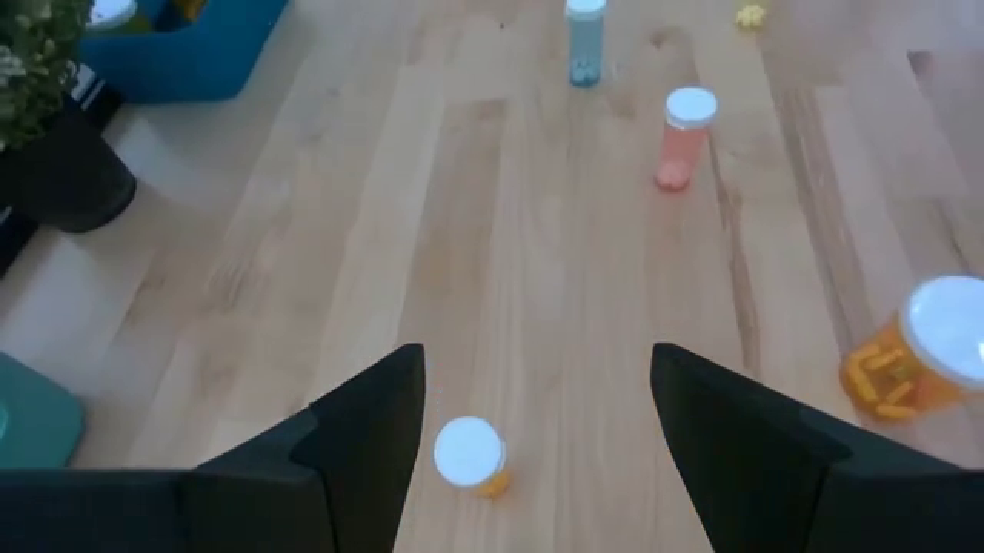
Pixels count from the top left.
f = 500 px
### Not the length, the width: how wide is the pink bottle?
approximately 0.9 inches

### The teal bin at (x=42, y=415) — depth?
approximately 10.0 inches

### How far off is the teal bin at (x=42, y=415) from the pink bottle at (x=692, y=102)?
approximately 14.9 inches

### Camera-to-pink bottle range?
approximately 10.5 inches

